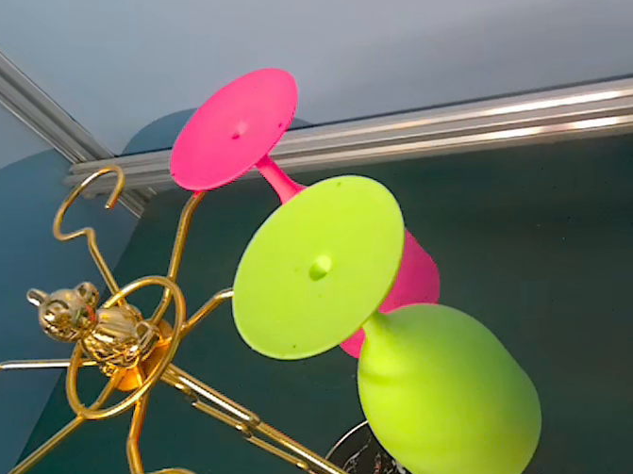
1. How far off is the spot at pixel column 474, row 9 from whoever took this picture? Answer in inches.
roughly 21.0 inches
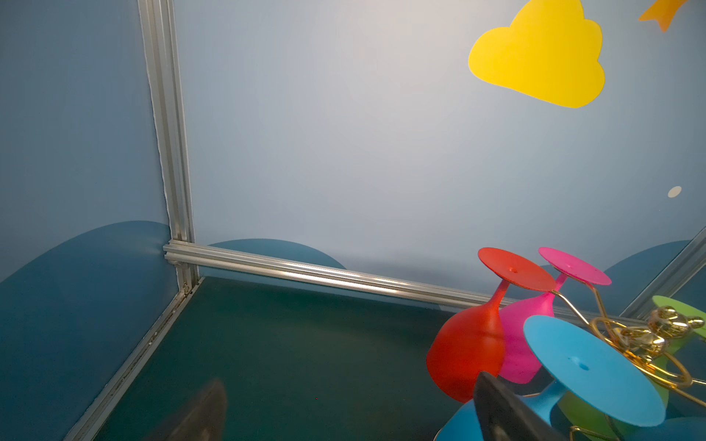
2. How far off is the spot at pixel column 521, row 79 from whoever took this picture? Answer in inches.
roughly 16.5 inches
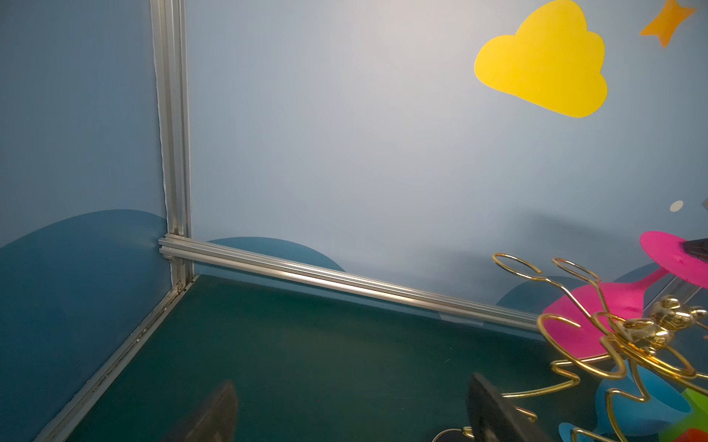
3. How far off is the spot at pixel column 595, row 235 from whoever took this picture? Answer in inches.
roughly 22.8 inches
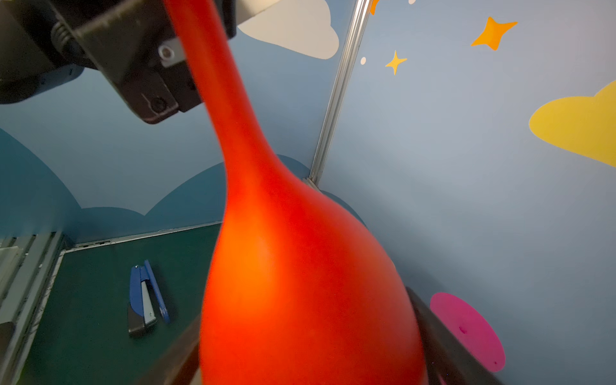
4. How far off is the spot at pixel column 393, row 135 from whoever took this picture? Answer in inches.
roughly 22.9 inches
